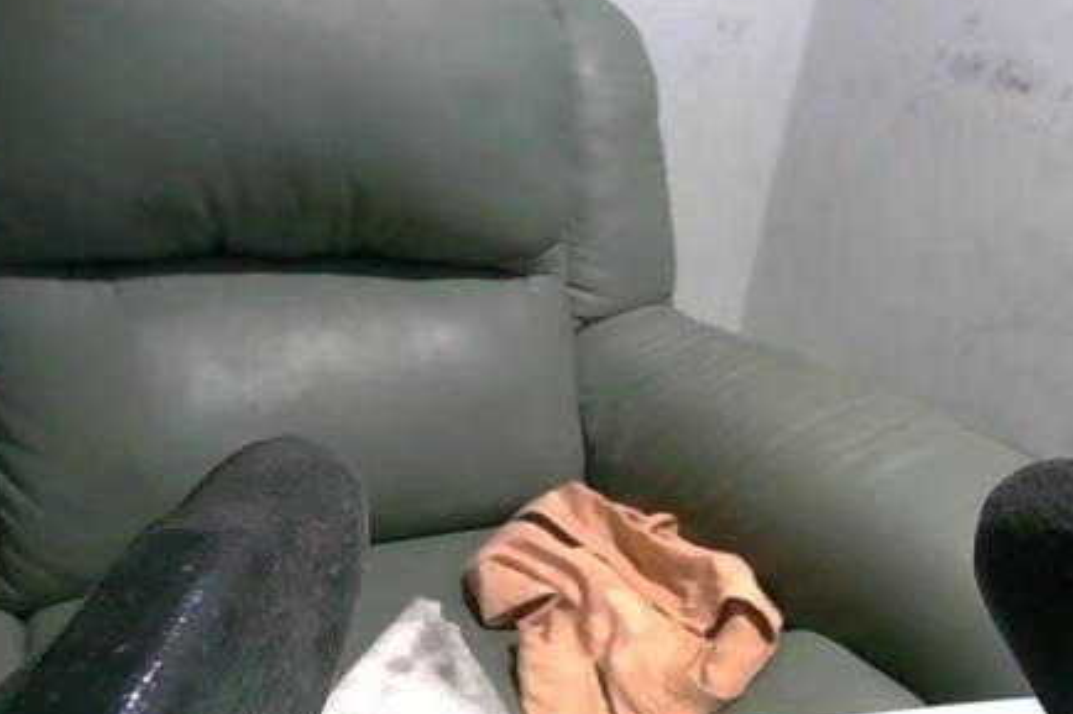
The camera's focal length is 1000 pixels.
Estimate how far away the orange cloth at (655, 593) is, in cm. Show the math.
Physical size ≈ 19.2 cm
Endpoints: (519, 651), (740, 558)
Size in pixels = √((740 − 519)² + (651 − 558)²) = 240 px
Depth = focal length × physical size ÷ size in pixels = 1000 × 19.2 ÷ 240 = 80.0 cm
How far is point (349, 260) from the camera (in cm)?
88.0
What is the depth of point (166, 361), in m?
0.798
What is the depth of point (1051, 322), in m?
1.139
